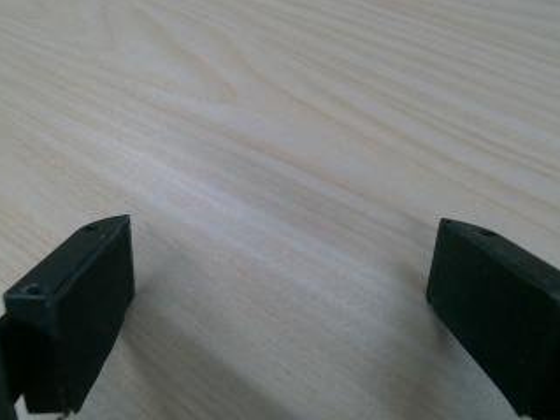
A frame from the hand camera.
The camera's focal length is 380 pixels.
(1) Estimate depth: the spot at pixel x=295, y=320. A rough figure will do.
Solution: Seen from the camera, the spot at pixel x=295, y=320 lies at a depth of 4 inches.
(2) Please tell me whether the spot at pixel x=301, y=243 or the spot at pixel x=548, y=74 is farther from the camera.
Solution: From the camera's viewpoint, the farther of the spot at pixel x=301, y=243 and the spot at pixel x=548, y=74 is the spot at pixel x=548, y=74.
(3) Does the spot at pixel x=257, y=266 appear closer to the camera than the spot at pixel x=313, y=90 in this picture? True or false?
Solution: True
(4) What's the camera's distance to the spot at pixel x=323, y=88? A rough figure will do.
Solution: From the viewpoint of this photo, the spot at pixel x=323, y=88 is 6 inches away.
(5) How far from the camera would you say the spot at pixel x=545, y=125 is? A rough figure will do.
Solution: The distance from the camera to the spot at pixel x=545, y=125 is 6 inches.
